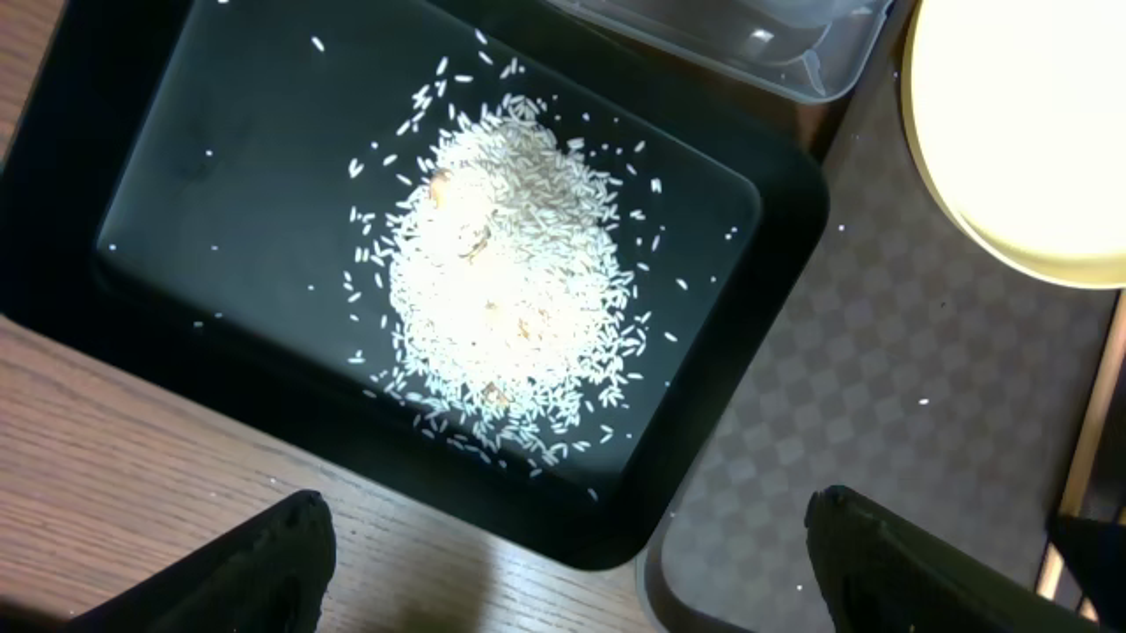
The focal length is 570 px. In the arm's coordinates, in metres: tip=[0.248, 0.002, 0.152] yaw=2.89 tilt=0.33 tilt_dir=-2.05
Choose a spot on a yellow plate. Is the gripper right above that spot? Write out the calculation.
Yellow plate: pixel (1014, 111)
Where the gripper would land: (537, 345)
Gap right in the picture ~ 0.208 m
Gap up in the picture ~ 0.105 m
Picture right, in the arm's axes = (cos(yaw), sin(yaw)) = (cos(2.89), sin(2.89)) = (-0.969, 0.249)
Picture up, in the arm's axes = (-sin(yaw), cos(yaw)) = (-0.249, -0.969)
Move = gap right * picture right + gap up * picture up = 0.208 * (-0.969, 0.249) + 0.105 * (-0.249, -0.969) = (-0.228, -0.050) m
Goal = tip + move = (0.248, 0.002) + (-0.228, -0.050) = (0.020, -0.048) m
Length of the move = sqrt((-0.228)**2 + (-0.050)**2) = 0.233 m
Lined up (within 0.02 m)? 0.233 >= 0.02, so no
